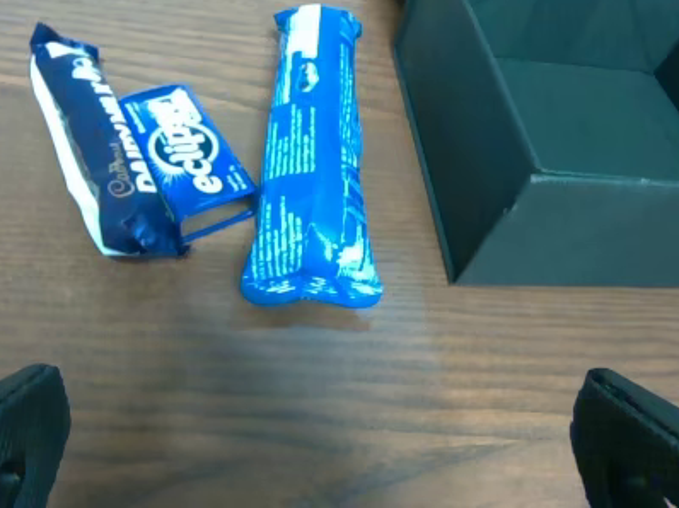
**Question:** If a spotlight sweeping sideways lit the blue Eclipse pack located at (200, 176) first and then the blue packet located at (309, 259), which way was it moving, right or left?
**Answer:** Right.

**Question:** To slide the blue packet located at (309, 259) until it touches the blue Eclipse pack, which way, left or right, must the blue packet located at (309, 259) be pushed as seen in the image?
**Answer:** Left.

